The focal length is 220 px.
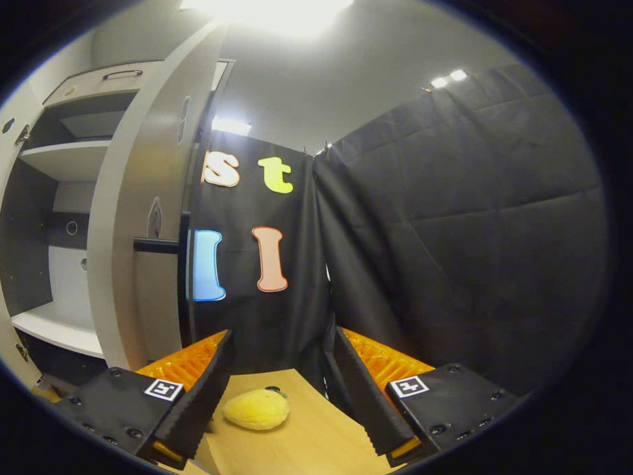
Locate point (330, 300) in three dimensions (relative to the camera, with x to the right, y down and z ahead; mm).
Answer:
(80, 359, 1055)

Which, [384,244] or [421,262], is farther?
[384,244]

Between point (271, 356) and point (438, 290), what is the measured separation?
0.77 m

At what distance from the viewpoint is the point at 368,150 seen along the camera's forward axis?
3.046 ft

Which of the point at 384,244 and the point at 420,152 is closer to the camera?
the point at 420,152

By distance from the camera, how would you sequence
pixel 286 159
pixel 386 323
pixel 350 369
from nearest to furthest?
pixel 350 369 → pixel 386 323 → pixel 286 159

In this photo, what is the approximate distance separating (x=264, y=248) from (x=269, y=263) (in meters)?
0.08

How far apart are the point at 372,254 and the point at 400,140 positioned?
0.55m

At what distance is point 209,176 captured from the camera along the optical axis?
84.2 centimetres

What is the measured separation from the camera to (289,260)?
998 millimetres

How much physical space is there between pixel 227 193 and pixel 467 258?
0.95m

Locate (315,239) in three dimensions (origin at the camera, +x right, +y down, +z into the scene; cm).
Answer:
(-0.6, 1.4, 112.6)

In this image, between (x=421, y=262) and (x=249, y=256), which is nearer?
(x=421, y=262)

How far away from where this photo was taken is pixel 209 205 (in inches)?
31.38

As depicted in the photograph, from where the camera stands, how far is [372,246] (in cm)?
88.1

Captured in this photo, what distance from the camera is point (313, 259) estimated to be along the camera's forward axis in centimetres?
108.9

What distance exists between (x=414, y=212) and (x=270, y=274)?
2.066 feet

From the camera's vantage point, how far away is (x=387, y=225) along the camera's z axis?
32.43 inches

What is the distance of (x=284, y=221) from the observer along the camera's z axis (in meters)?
1.04

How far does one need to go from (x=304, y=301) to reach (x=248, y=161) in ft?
2.79

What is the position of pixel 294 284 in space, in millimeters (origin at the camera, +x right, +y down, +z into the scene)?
(-101, 250, 982)

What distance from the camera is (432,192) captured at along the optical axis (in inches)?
25.99

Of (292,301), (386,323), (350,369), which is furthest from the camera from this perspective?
(292,301)
